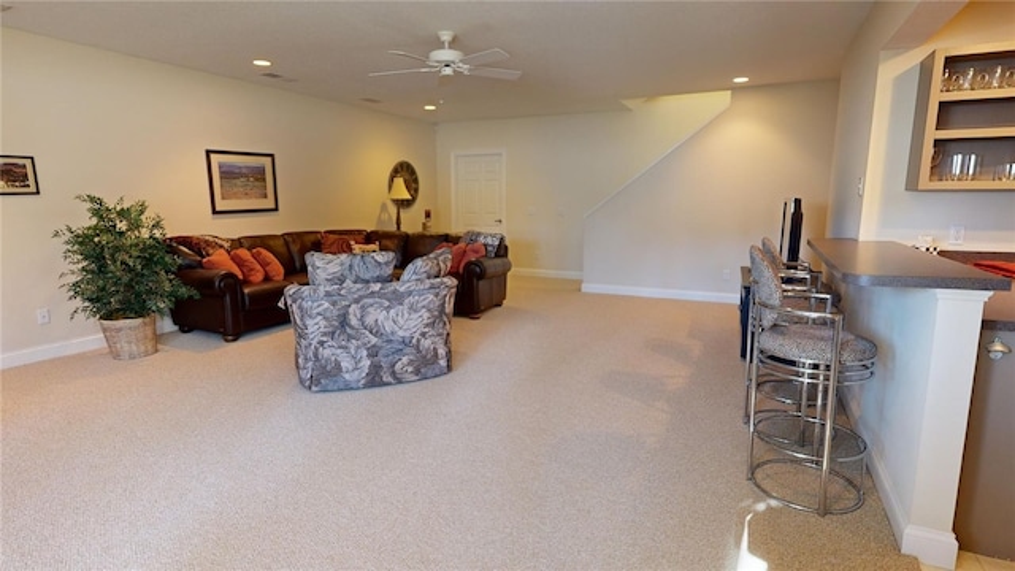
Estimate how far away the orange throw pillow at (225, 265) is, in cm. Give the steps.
Edges: (202, 261), (243, 275)
Actual span ≈ 39.4 cm
Apparent span = √((243 - 202)² + (275 - 261)²) = 43 px
Focal length ≈ 530 px
Distance from the camera = focal length × actual span / apparent span = 530 × 39.4 / 43 = 485.6 cm
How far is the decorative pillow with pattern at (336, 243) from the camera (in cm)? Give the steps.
Edges: (321, 243), (351, 245)
Actual span ≈ 35.3 cm
Apparent span = √((351 - 321)² + (245 - 243)²) = 30 px
Distance from the camera = focal length × actual span / apparent span = 530 × 35.3 / 30 = 623.6 cm
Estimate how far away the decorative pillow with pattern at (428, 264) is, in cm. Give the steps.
Edges: (400, 275), (451, 262)
Actual span ≈ 37.8 cm
Apparent span = √((451 - 400)² + (275 - 262)²) = 53 px
Distance from the camera = focal length × actual span / apparent span = 530 × 37.8 / 53 = 378.0 cm
